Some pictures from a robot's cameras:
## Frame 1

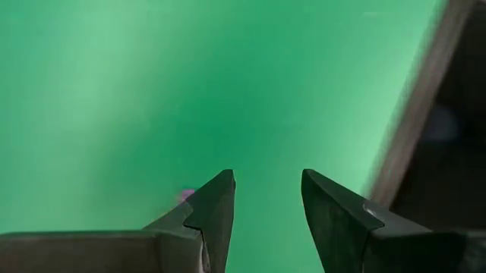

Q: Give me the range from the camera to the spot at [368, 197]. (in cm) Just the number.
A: 18.5
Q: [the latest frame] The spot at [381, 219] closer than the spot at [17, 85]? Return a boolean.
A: true
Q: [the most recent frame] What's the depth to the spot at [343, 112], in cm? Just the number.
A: 16.5
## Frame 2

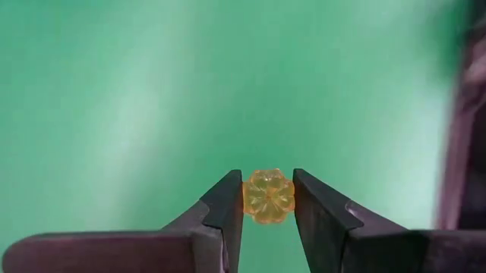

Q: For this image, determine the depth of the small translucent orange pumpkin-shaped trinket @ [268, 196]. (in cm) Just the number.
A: 10.1
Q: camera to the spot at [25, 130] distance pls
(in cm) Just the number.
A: 12.6
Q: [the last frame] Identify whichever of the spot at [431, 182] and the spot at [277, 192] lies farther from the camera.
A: spot at [431, 182]
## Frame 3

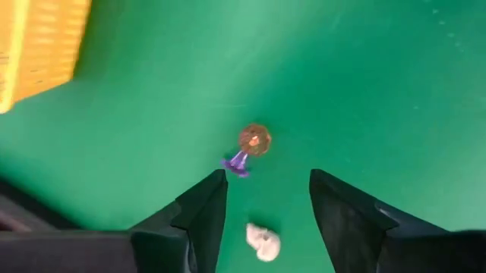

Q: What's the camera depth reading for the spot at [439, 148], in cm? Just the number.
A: 15.1
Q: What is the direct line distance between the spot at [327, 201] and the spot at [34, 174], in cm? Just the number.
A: 22.9
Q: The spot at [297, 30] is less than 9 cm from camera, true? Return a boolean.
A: false
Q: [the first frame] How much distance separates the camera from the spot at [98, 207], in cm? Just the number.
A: 12.3
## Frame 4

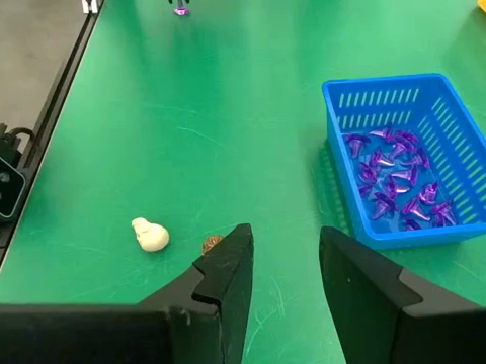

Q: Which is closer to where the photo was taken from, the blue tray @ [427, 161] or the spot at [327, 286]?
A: spot at [327, 286]
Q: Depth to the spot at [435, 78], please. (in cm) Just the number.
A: 28.6
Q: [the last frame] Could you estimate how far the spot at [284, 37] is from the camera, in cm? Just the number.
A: 42.5
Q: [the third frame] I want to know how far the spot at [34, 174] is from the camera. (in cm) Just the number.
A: 19.8
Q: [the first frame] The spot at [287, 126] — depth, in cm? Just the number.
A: 15.2
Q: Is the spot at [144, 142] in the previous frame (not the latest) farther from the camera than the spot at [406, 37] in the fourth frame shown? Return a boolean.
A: false
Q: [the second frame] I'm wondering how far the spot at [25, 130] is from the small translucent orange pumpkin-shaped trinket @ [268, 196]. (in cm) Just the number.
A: 12.9
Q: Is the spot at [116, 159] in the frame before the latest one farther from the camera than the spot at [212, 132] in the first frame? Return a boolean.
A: true
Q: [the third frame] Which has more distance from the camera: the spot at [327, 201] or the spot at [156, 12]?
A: spot at [156, 12]
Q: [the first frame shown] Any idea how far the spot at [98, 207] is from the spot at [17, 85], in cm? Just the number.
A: 6.5
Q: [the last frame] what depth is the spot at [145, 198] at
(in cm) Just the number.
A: 29.6
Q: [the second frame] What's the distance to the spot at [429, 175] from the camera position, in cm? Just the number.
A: 20.1
